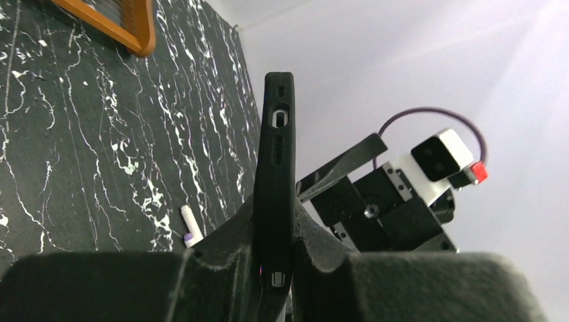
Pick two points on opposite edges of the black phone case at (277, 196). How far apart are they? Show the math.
Physical size ~ 1.3 cm
Opposite edges: (253, 196), (294, 197)
Size in the image = sqrt((294 - 253)**2 + (197 - 196)**2) = 41 px
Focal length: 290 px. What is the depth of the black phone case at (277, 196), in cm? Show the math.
Distance from the camera = focal length * physical size / size in the image = 290 * 1.3 / 41 = 9.2 cm
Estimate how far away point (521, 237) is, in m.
0.699
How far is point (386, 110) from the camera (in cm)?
78.5
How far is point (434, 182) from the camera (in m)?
0.296
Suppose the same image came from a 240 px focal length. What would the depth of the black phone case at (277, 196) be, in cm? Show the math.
Distance from the camera = focal length * physical size / size in the image = 240 * 1.3 / 41 = 7.6 cm
